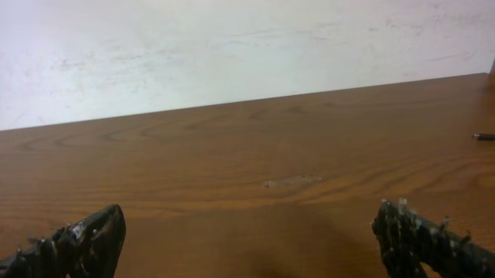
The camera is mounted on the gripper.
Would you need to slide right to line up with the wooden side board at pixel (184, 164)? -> nope
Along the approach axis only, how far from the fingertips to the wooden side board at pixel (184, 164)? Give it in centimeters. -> roughly 28.5 centimeters
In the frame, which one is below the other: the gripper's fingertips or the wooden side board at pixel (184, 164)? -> the gripper's fingertips
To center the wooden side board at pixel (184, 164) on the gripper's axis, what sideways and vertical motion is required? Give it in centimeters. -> left: 10.2 centimeters and down: 14.1 centimeters
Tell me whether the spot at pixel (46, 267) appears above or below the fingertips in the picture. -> below
